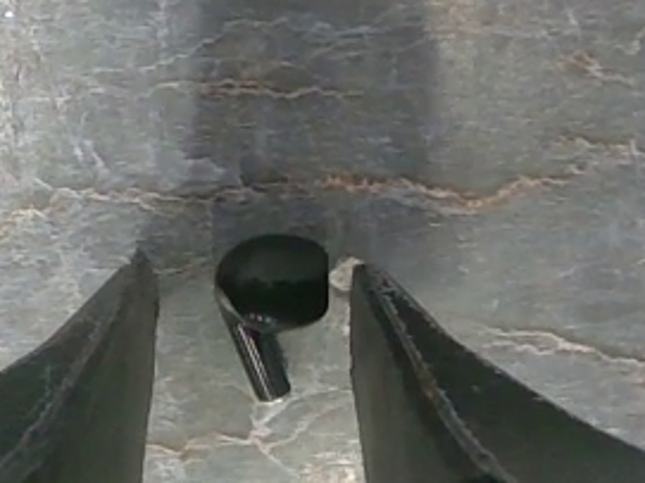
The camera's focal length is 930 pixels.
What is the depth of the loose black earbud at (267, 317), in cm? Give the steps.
Real span ≈ 1.5 cm
Endpoints: (224, 317), (322, 317)
Span in the image = 322 - 224 = 98 px
Distance = focal length × real span / span in the image = 930 × 1.5 / 98 = 14.2 cm
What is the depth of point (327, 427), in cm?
16.3
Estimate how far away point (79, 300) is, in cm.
15.4
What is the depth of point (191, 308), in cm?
15.4
